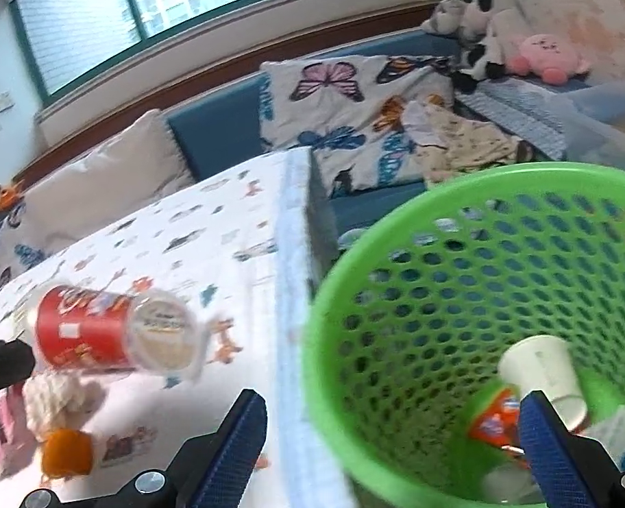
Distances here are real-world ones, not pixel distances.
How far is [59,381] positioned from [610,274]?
1.497 ft

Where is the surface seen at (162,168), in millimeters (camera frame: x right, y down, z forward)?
(-477, -268, 1257)

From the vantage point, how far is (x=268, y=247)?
1.354ft

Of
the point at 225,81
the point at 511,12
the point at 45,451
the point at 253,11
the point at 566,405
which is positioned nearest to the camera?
the point at 45,451

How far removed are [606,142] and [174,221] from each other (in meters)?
0.687

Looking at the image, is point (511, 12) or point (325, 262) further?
point (511, 12)

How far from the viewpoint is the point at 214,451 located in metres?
0.087

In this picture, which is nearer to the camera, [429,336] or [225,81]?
[429,336]

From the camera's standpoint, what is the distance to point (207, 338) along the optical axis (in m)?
0.331

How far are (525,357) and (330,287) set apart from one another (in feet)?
0.676

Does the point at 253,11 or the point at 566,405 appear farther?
the point at 253,11

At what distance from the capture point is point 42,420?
10.67 inches

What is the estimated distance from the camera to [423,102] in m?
1.141

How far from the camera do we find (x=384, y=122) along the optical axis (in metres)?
1.153

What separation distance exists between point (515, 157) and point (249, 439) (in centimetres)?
103.0

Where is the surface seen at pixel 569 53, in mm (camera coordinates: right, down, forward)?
(638, -548, 865)

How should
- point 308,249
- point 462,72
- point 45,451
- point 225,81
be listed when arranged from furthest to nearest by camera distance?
point 225,81 > point 462,72 > point 308,249 > point 45,451

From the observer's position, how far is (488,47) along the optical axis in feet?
3.423

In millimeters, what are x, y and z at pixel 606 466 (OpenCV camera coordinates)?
(61, 45, 65)

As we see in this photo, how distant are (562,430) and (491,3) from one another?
4.172ft

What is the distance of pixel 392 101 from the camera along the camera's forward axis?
1164 millimetres

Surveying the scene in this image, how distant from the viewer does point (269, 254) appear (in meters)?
0.401

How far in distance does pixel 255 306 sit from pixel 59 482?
223 millimetres
